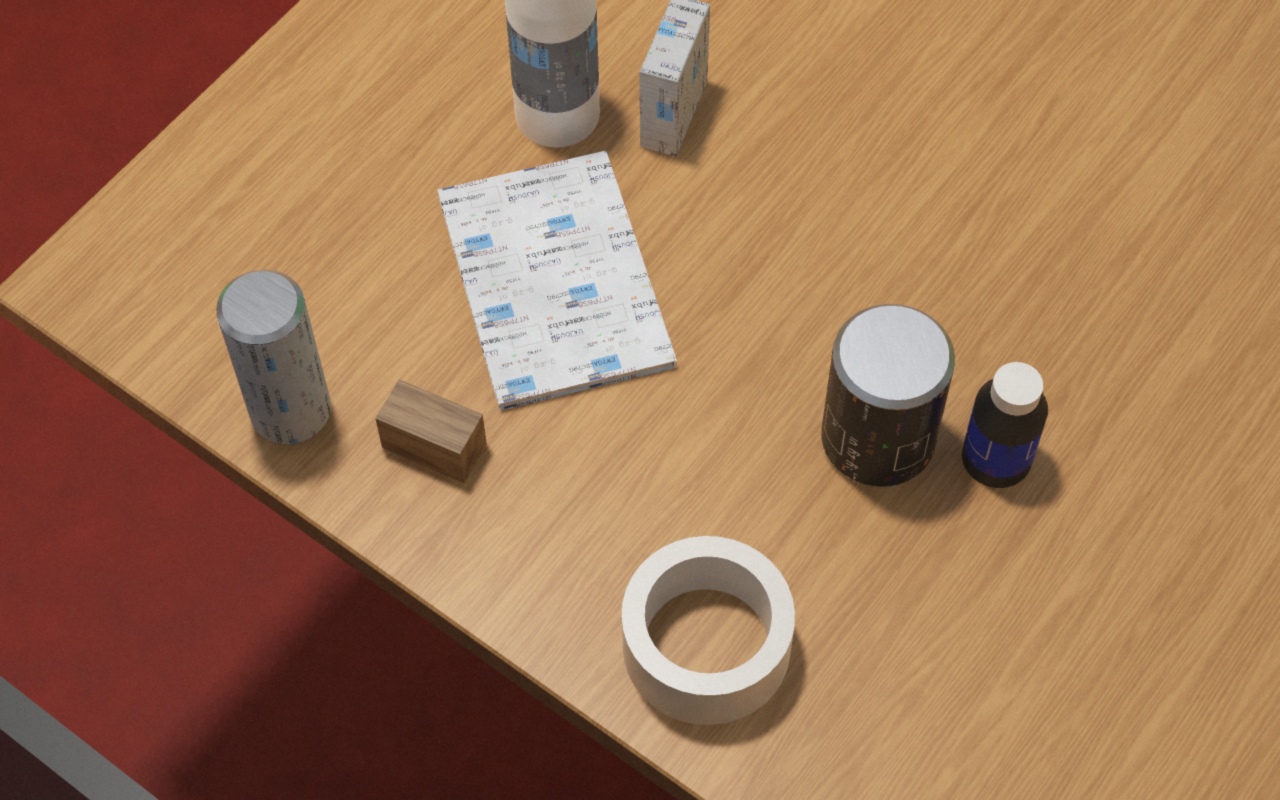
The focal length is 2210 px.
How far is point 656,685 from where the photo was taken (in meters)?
1.303

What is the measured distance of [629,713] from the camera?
133.5cm

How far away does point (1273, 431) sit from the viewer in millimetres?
1428

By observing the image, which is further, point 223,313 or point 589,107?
point 589,107

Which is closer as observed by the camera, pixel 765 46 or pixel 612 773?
pixel 765 46

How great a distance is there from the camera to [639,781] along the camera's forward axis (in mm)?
2041

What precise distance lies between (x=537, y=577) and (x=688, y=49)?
0.371m

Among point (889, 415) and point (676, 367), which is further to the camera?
point (676, 367)

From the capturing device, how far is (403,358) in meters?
1.457

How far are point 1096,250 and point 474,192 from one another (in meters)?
0.425

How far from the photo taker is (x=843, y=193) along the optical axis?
1521 mm

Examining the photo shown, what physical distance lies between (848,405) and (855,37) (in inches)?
14.39

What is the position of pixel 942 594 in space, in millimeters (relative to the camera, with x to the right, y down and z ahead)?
(188, 121, 1372)

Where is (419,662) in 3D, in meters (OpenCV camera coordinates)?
(-0.210, 0.250, 2.100)

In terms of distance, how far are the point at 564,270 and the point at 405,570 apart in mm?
237

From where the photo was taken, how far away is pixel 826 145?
1.541 meters

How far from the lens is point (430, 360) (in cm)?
145.7

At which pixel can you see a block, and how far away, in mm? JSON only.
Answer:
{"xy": [431, 430], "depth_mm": 1386}
